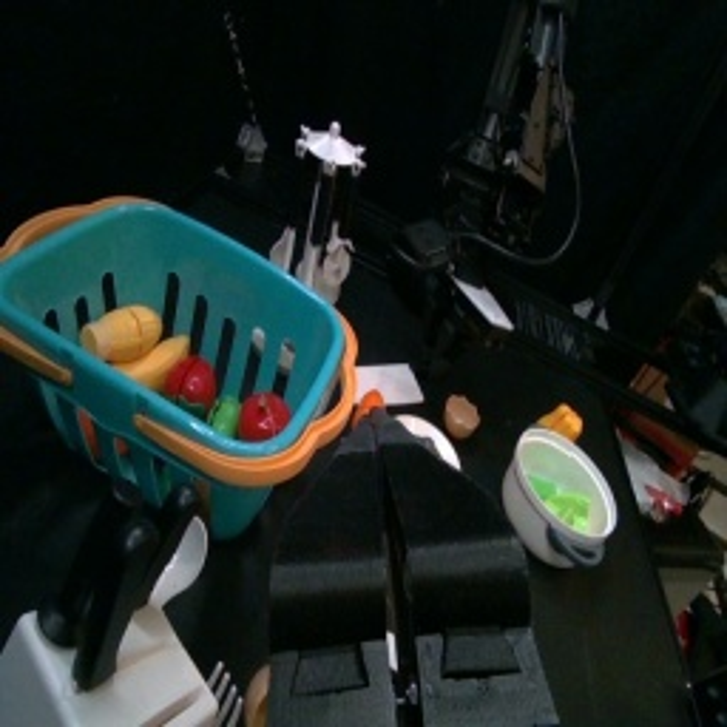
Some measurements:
How far off is point (x=126, y=671) from the teal basket near (x=171, y=342)?
=> It's about 292 mm.
Depth reading at the teal basket near (x=171, y=342)?
=> Maybe 445 mm.
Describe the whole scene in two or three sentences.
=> A black two-fingered gripper extends over a dark tabletop set with what look like play kitchen items. On the left is a teal basket with orange handles holding yellow, red and green toy food, with a white block holding black-handled utensils in front of it. On the right is a white pot with bright green pieces inside, while a white utensil stand and dark mechanical equipment are visible toward the back.
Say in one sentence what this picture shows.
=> A black gripper reaches over a dark table holding a teal basket of toy food, a white pot with green pieces inside, and other play kitchen items.
